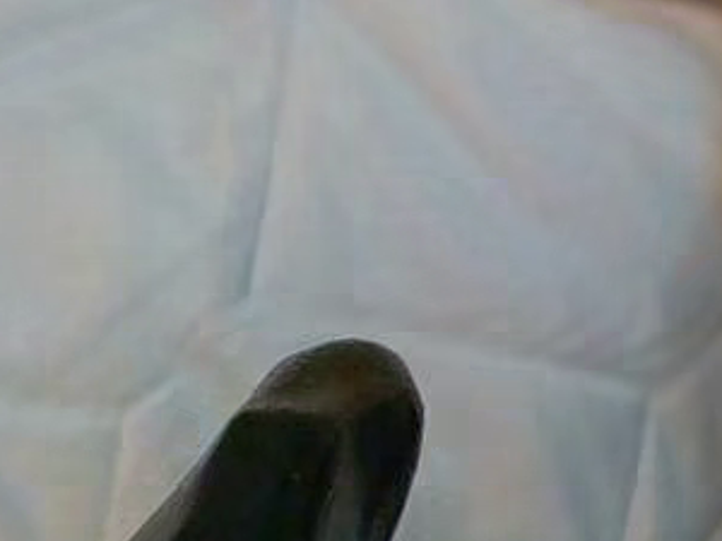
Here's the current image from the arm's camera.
1. The point at 140,289 — depth (centimeters)?
19.9 centimetres.
2. How much is the distance from the point at 128,251 to the point at 66,407 (centimeters)?
3.3 centimetres.
3. Please compare the point at 280,515 and the point at 128,251 and say which is nearer to the camera.
The point at 280,515.
4. Depth check: which is nearer the camera, the point at 364,94 or the point at 309,498?
The point at 309,498.
5. How far does the point at 66,407 lie from the point of view of this shot (centimeters)?
18.9 centimetres.
6. Based on this photo, what's the distance between the point at 427,253 and the point at 364,94 (centimeters)?
4.0 centimetres.
